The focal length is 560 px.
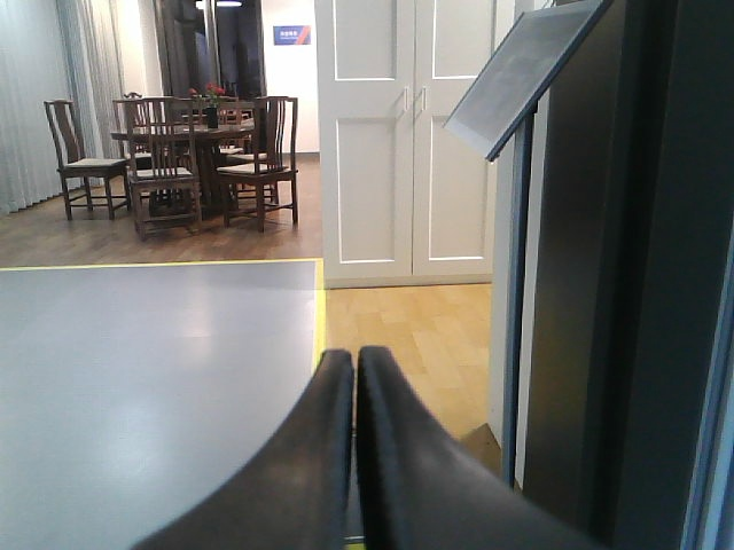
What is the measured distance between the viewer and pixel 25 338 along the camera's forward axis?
2.578 meters

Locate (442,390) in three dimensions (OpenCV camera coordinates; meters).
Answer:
(0.318, 0.487, 1.959)

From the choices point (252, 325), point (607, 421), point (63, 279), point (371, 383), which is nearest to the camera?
point (371, 383)

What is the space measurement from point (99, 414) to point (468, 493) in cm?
209.1

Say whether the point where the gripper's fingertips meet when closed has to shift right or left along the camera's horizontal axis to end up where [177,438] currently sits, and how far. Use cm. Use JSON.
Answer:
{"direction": "left", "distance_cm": 53.9}

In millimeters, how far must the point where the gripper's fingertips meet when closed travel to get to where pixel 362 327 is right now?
2385

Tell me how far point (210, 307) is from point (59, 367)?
70.2 cm

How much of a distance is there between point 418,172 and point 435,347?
96.4cm

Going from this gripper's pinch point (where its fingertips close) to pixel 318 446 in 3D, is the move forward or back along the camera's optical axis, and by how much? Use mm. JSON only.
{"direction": "back", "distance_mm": 42}

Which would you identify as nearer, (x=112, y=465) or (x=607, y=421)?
(x=607, y=421)

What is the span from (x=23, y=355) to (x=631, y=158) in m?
2.645

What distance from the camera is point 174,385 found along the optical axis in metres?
2.054

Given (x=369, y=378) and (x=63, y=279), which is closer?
(x=369, y=378)

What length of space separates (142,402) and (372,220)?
4.656 ft

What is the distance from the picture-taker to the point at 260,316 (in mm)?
2621

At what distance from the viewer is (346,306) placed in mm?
2711

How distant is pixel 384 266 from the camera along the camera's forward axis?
2.930 m

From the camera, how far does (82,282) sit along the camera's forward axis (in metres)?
3.291

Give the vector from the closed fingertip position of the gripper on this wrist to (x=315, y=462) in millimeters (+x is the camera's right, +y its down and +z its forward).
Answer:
(-5, -2, -46)

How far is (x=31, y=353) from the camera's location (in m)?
2.422

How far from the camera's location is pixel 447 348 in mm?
2242

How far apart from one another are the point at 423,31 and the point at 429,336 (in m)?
1.408

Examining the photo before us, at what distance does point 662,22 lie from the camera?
13.11 inches

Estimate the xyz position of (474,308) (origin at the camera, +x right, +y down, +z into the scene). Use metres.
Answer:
(0.571, 0.270, 2.594)

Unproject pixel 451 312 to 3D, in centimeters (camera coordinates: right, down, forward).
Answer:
(46.0, 28.3, 256.9)

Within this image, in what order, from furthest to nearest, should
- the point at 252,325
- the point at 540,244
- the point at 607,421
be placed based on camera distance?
the point at 252,325 → the point at 540,244 → the point at 607,421

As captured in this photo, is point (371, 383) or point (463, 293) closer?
point (371, 383)
